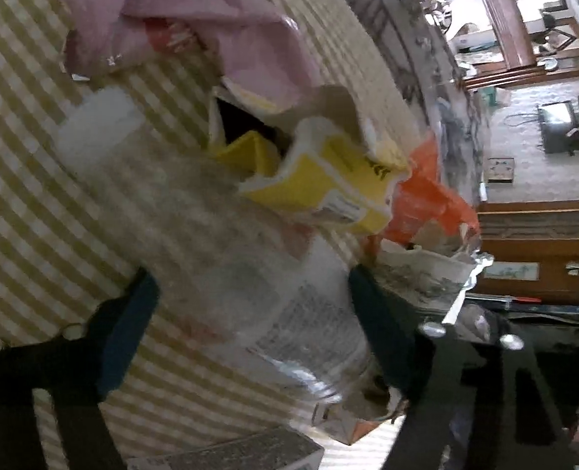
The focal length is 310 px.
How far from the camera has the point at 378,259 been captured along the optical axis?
200 mm

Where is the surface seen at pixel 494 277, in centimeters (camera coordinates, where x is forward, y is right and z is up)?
(199.1, 161.4, -39.3)

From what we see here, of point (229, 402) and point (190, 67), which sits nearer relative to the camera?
point (190, 67)

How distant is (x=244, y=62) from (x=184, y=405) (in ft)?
0.510

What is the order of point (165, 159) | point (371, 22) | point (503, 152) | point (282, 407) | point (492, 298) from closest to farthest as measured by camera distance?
point (165, 159) < point (282, 407) < point (371, 22) < point (492, 298) < point (503, 152)

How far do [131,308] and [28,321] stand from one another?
45 mm

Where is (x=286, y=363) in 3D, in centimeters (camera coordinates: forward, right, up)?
(10.8, 0.0, -4.9)

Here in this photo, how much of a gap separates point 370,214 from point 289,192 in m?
0.056

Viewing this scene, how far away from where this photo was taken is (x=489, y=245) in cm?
211.9

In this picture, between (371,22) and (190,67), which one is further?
(371,22)

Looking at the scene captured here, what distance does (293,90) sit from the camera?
12.2 centimetres

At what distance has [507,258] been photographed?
6.570 feet

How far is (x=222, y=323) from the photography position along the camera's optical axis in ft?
0.336

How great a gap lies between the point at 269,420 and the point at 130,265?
130mm

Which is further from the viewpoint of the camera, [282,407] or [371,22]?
[371,22]

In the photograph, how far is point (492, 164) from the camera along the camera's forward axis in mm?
2459

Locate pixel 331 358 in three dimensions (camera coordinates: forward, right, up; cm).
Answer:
(11.7, 1.8, -5.1)

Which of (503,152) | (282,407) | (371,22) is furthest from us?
(503,152)

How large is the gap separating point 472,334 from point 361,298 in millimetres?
848

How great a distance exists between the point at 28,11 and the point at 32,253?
9.5 centimetres

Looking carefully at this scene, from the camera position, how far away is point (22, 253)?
75mm

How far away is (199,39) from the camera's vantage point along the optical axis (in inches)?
3.62

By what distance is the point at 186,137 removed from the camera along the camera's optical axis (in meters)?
0.117
